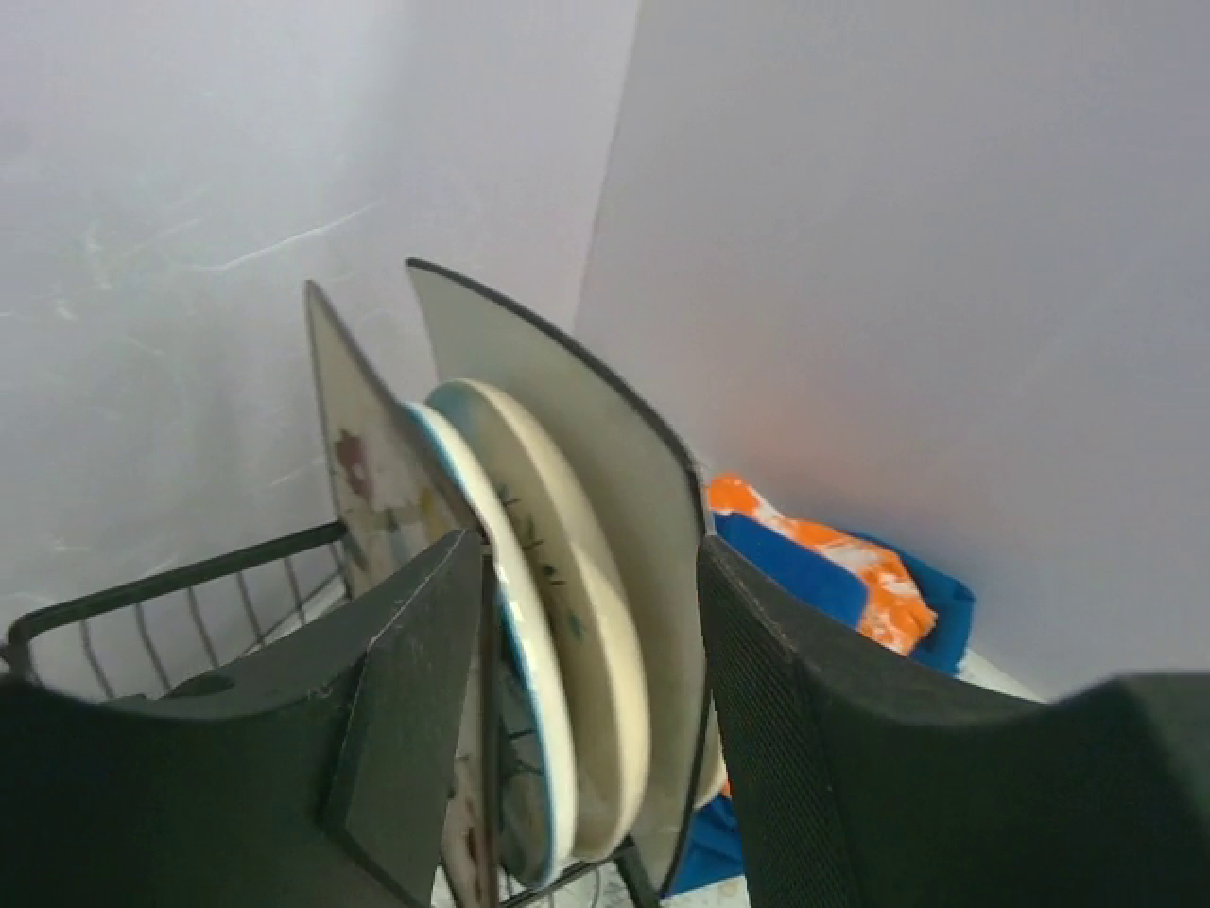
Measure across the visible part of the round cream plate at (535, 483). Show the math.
Real size: about 16.2 cm
Edge pixels: (490, 386), (631, 821)
Apparent size = sqrt((631 - 490)^2 + (821 - 386)^2) = 457 px
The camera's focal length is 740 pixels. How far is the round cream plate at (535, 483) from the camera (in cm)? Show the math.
Distance = focal length * real size / apparent size = 740 * 16.2 / 457 = 26.2 cm
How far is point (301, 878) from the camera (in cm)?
6.7
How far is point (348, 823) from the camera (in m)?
0.071
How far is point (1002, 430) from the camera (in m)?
0.569
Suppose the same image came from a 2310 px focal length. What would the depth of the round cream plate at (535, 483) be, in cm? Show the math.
Distance = focal length * real size / apparent size = 2310 * 16.2 / 457 = 81.9 cm
